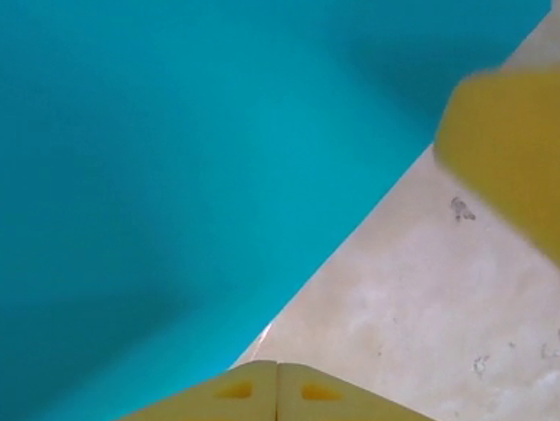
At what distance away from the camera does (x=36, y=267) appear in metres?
0.10

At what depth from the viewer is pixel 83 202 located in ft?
0.35

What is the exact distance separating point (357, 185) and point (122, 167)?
0.06 metres

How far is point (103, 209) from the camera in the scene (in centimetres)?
10.8

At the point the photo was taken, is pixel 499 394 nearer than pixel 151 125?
No

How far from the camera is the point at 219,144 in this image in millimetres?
117

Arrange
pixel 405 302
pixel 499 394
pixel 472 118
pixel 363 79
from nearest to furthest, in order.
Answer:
pixel 472 118
pixel 363 79
pixel 405 302
pixel 499 394

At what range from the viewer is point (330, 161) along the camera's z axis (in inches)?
5.22

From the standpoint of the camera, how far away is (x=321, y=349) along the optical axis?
14.9cm

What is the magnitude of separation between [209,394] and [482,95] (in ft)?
0.18

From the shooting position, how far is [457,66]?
0.489 feet

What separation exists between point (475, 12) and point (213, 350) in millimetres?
108

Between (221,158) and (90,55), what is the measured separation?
3.3 cm

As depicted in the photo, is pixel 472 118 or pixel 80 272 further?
pixel 80 272

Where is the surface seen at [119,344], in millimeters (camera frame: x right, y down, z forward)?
(-32, 27, 116)

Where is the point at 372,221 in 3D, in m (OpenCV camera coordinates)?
(0.024, 0.003, 0.149)

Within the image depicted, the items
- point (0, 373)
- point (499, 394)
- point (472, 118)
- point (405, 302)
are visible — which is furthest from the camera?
point (499, 394)

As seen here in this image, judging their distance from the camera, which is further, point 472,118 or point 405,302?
point 405,302

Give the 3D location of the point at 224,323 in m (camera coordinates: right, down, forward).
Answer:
(-0.012, 0.025, 0.127)

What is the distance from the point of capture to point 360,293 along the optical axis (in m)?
0.15

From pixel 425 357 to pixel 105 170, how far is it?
0.11 metres

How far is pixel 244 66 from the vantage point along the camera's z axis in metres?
0.12

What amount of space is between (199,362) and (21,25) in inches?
3.00
